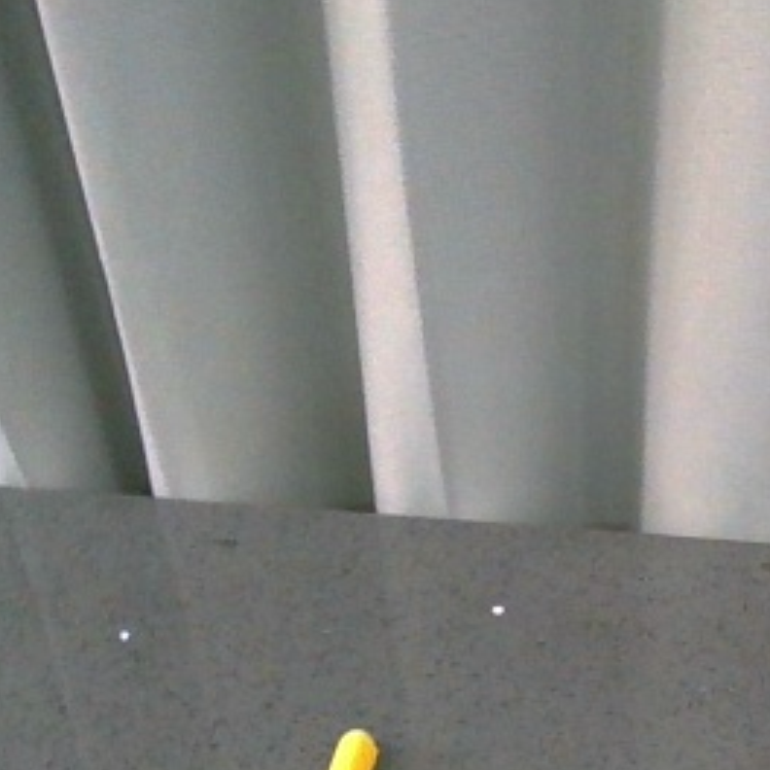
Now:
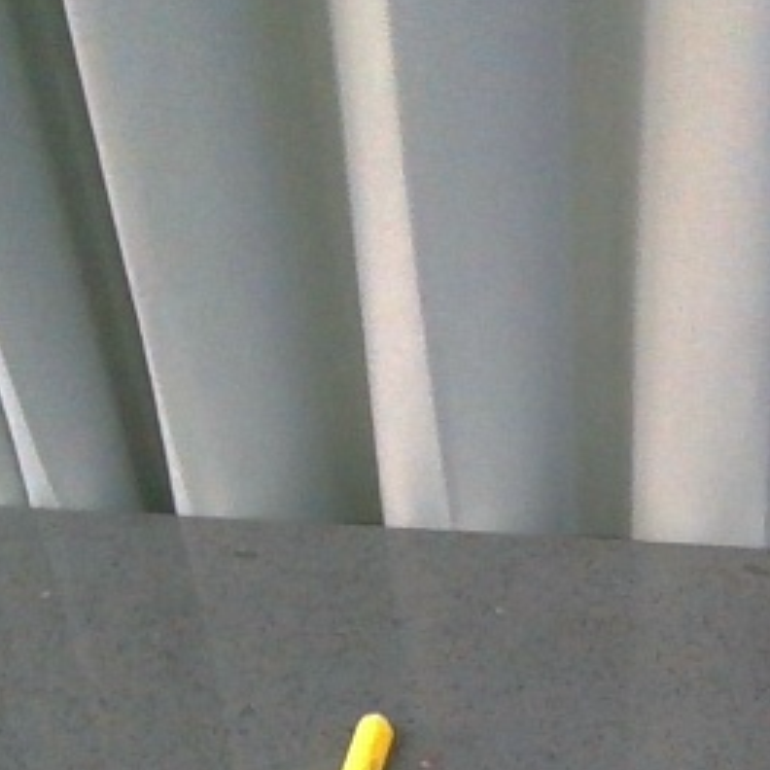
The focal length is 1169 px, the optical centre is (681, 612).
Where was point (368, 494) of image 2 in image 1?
[360, 477]
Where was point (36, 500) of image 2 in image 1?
[2, 478]
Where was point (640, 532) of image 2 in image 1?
[650, 524]
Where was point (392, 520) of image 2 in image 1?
[384, 506]
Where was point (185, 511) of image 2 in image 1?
[162, 493]
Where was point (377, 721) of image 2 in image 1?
[360, 739]
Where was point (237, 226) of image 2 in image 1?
[217, 186]
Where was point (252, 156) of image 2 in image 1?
[233, 109]
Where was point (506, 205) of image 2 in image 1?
[510, 169]
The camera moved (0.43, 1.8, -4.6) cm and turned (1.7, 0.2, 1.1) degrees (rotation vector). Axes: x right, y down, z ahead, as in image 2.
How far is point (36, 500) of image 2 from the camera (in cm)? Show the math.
Match in image 1: (2, 478)
Lens distortion: too large to triangulate
Depth ≈ 66.9 cm
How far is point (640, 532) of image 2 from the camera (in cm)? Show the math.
Match in image 1: (650, 524)
Lens distortion: small
With the camera's turn undone = (650, 524) rotated by (-1.7, -0.2, -1.1) degrees = (645, 559)
Disparity in y = 559 − 532 = 27 px
Pixels from centre = 559 − 612 = -53 px
Depth = (focal length × move down − pixels from centre × move ahead) ÷ disparity = (1169 × 1.8 − (-53) × (-4.6)) ÷ 27 = (2104.2 − 243.8) ÷ 27 = 1860.4 ÷ 27 = 68.9 cm
